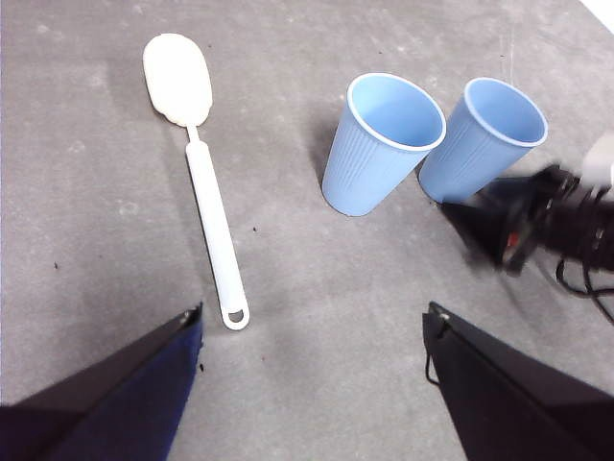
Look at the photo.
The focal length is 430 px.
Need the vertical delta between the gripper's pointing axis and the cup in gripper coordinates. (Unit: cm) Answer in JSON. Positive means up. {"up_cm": 1.5}
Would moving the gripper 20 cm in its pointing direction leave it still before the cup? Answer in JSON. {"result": true}
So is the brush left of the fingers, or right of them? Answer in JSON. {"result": "left"}
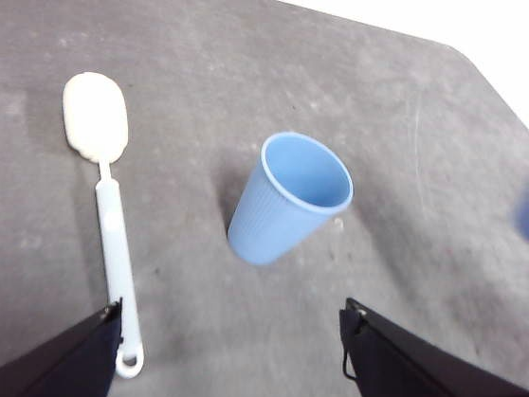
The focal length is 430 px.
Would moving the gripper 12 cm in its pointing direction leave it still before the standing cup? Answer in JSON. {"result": true}
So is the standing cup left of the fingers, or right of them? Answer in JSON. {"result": "right"}
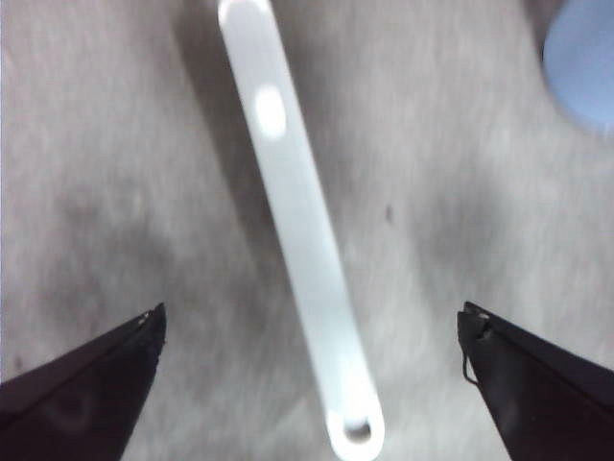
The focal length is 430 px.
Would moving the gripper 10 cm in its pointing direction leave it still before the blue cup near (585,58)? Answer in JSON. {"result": false}
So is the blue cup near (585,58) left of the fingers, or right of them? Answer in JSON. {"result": "right"}
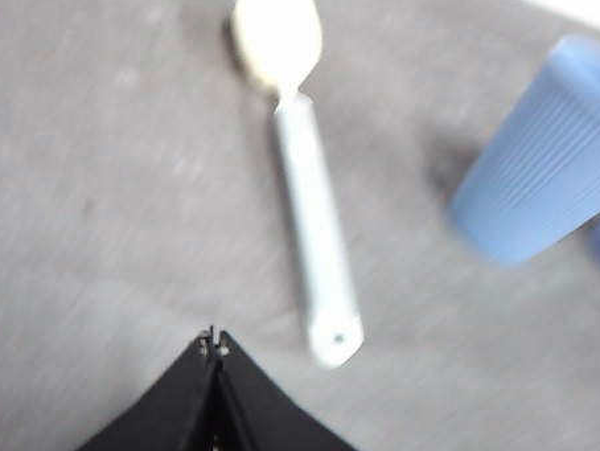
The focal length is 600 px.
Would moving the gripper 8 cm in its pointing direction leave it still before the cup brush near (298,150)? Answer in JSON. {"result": true}
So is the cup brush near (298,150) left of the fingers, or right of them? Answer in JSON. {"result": "right"}
